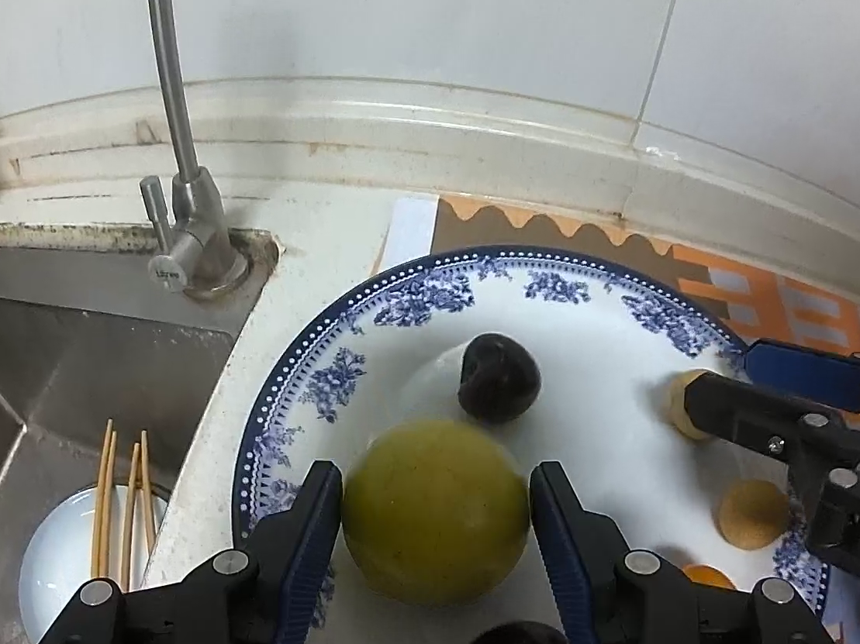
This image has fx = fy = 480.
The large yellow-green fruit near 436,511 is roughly 4.5 cm across.
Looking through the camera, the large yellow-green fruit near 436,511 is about 10.0 cm away.
